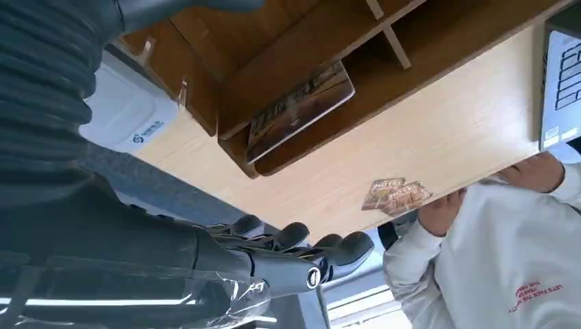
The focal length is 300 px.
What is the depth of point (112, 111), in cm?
24.3
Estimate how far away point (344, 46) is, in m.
0.137
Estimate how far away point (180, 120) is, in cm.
30.0
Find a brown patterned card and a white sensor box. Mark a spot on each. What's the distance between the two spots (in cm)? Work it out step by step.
Brown patterned card: at (299, 110), depth ≈ 13.0 cm
White sensor box: at (127, 112), depth ≈ 24.7 cm
Offset in the image plane ≈ 14.2 cm
Depth offset = 24.7 - 13.0 = 11.7 cm
Total distance = sqrt(offset in the image plane^2 + depth offset^2) = sqrt(14.2^2 + 11.7^2) = 18.4 cm
